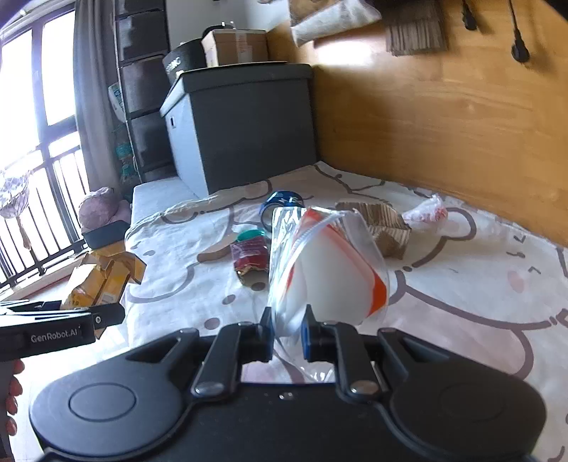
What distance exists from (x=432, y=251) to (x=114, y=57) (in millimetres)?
2027

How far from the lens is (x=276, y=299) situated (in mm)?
118

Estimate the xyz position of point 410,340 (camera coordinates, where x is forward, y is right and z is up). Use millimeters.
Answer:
(79, 41, -32)

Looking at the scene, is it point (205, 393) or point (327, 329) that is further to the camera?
point (327, 329)

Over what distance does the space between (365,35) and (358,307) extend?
24.95 inches

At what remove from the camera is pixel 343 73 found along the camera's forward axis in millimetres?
566

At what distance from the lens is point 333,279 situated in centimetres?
12.0

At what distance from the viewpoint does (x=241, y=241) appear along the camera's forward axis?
414mm

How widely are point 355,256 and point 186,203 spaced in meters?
0.582

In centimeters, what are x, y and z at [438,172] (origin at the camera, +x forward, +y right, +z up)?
(47.3, 30.8, 15.5)

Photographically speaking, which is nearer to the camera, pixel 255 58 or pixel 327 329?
pixel 327 329

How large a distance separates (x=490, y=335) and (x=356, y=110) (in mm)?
581

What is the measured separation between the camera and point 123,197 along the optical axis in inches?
59.09

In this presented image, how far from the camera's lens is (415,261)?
0.345 meters

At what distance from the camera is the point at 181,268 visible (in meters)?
0.405

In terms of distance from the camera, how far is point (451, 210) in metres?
0.438

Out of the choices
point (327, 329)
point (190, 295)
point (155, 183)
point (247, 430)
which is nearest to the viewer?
point (247, 430)

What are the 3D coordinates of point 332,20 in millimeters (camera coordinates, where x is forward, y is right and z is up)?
(406, 90, 484)

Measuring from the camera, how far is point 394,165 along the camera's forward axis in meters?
0.566

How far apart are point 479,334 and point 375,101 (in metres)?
0.536

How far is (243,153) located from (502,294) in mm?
641

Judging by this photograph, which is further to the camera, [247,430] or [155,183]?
[155,183]

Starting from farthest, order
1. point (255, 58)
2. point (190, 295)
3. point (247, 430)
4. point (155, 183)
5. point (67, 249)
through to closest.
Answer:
point (67, 249) > point (155, 183) > point (255, 58) > point (190, 295) > point (247, 430)
